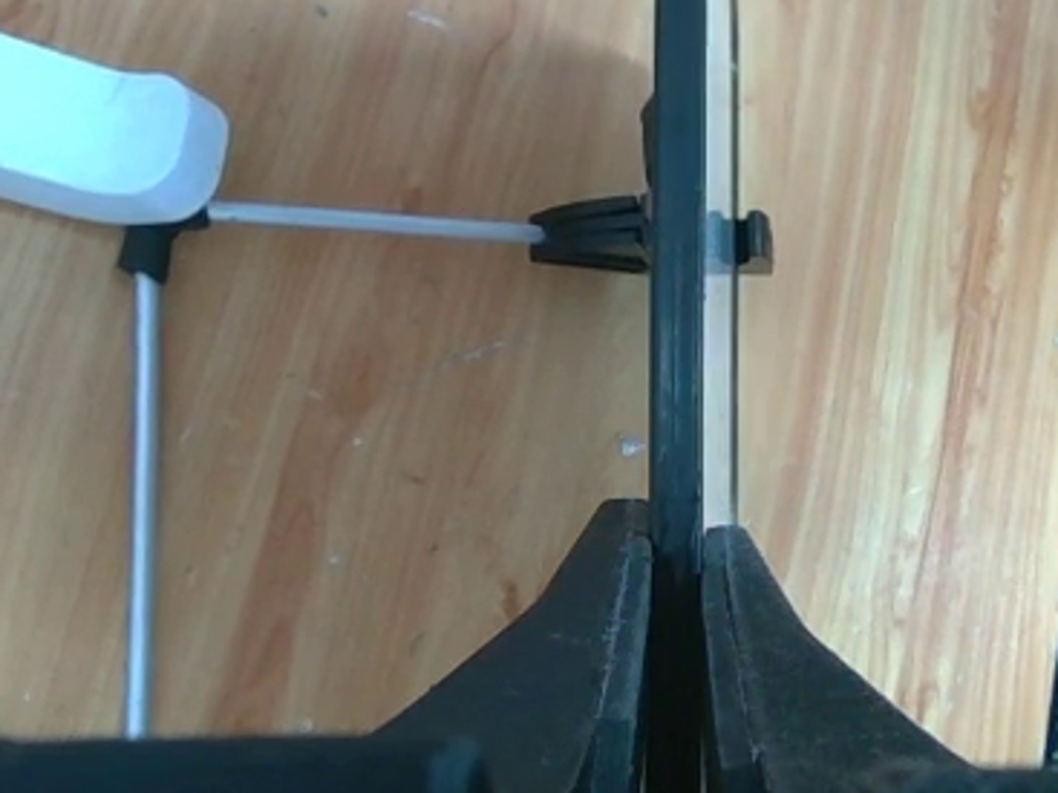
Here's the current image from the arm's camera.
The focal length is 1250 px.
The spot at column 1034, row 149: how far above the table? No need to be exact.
Relative to the table, the height of the spot at column 1034, row 149 is 0 millimeters.

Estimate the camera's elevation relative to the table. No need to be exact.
The camera is 301 millimeters above the table.

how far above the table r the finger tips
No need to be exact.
To bring its tips level with the table, the hand must descend 173 millimeters.

